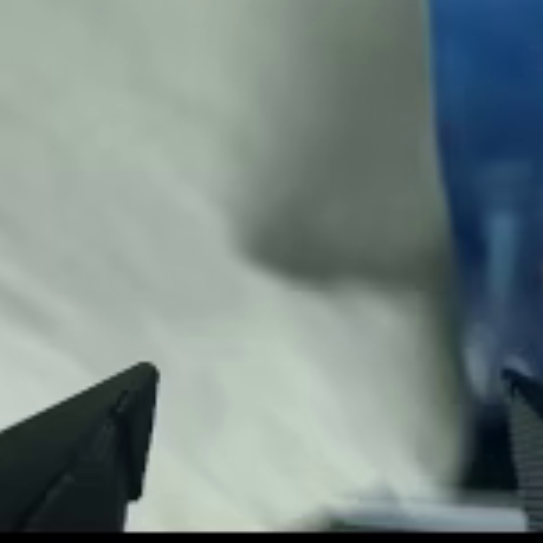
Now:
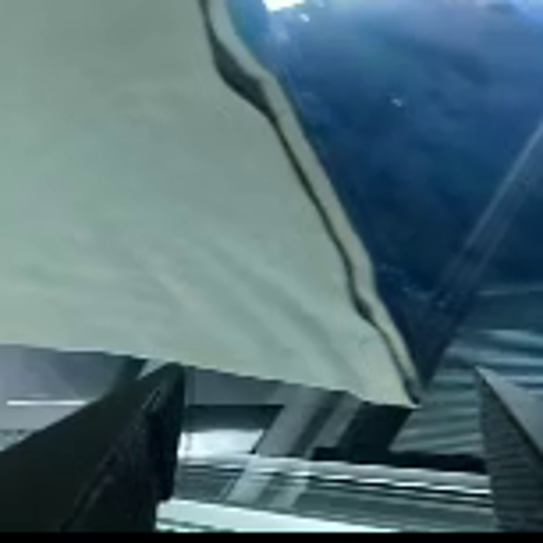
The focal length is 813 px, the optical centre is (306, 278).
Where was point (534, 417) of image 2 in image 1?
on the gripper
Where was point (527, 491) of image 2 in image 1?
on the gripper
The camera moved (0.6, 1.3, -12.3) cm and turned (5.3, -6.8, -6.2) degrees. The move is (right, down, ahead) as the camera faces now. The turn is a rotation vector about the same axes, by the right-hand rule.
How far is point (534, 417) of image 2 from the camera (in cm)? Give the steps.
In image 1: it moves with the camera, so can't triangulate
Estimated depth ≈ 13.6 cm
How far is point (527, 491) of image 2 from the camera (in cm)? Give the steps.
In image 1: it moves with the camera, so can't triangulate
Estimated depth ≈ 13.5 cm
